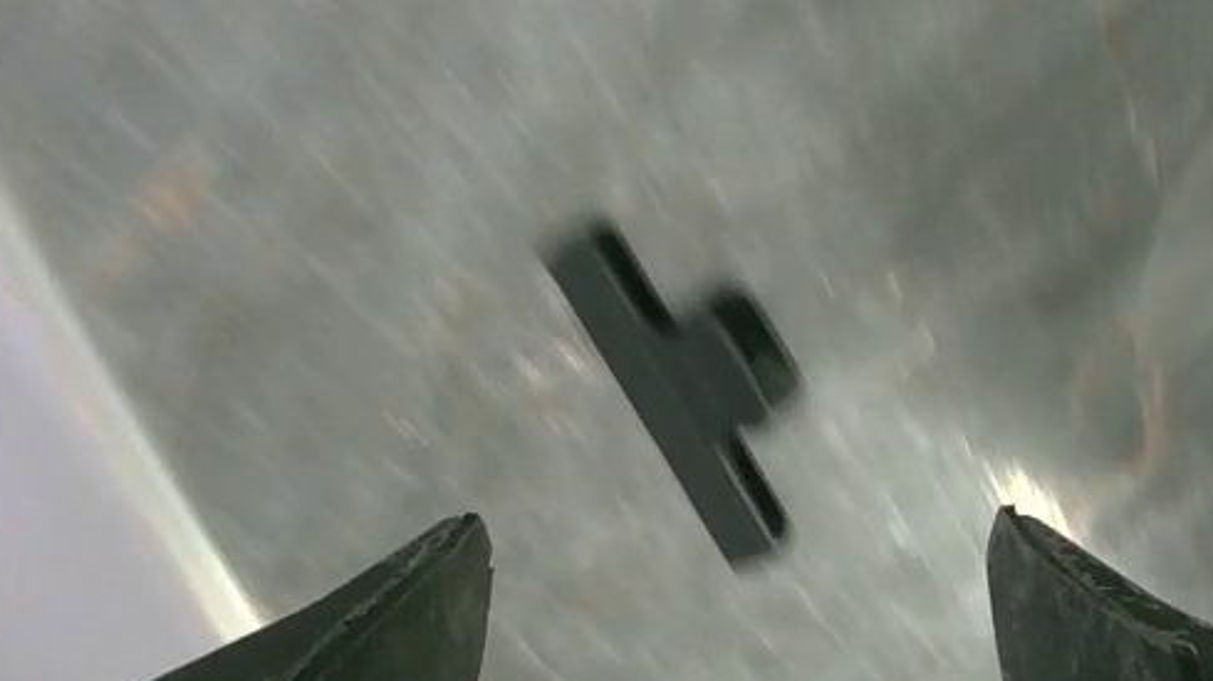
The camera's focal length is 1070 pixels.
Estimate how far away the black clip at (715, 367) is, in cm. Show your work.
Actual size ≈ 4.3 cm
Edges: (639, 414), (772, 333)
Apparent size = √((772 - 639)² + (414 - 333)²) = 156 px
Depth = focal length × actual size / apparent size = 1070 × 4.3 / 156 = 29.5 cm
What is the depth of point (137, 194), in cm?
31.9
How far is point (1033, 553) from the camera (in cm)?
12.6
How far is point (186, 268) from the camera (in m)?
0.321
